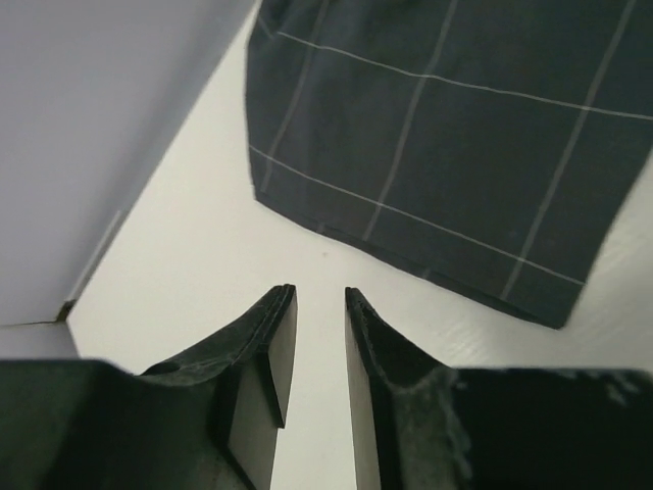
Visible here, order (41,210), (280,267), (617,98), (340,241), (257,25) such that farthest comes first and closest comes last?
(41,210) → (257,25) → (280,267) → (340,241) → (617,98)

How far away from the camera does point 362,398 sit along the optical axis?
7.6 centimetres

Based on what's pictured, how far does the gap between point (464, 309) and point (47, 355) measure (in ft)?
1.800

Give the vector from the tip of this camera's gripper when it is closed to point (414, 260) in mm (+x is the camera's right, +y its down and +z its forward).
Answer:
(58, -9, 104)

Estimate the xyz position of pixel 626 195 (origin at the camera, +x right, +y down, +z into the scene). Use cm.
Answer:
(14.7, -2.6, 19.5)

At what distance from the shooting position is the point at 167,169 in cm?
42.0

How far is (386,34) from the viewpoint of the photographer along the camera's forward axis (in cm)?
27.8

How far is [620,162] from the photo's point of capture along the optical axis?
7.75 inches

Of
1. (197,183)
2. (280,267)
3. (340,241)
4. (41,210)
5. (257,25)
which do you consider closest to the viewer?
(340,241)

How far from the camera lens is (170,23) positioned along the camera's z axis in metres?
0.369

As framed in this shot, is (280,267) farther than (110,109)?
No

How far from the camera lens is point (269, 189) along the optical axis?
334mm

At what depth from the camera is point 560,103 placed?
212 millimetres

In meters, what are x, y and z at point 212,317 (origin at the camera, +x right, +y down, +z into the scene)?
(-0.108, 0.063, 0.364)

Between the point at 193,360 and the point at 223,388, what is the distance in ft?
0.054

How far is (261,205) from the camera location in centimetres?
33.8

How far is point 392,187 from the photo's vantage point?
26.4 centimetres

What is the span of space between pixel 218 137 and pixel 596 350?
337mm

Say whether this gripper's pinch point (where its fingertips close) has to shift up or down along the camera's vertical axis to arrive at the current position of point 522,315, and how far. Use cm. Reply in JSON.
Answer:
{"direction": "down", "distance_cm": 2.1}

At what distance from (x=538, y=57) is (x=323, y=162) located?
0.500 feet

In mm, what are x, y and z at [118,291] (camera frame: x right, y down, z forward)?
(-245, 49, 458)

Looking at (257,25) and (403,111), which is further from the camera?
(257,25)

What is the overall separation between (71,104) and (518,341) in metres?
0.421

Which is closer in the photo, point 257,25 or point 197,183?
point 257,25

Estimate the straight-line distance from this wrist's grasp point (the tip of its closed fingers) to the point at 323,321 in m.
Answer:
0.149

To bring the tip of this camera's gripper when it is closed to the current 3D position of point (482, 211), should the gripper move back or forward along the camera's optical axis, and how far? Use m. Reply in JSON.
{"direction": "forward", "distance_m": 0.082}

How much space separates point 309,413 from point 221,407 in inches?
9.98
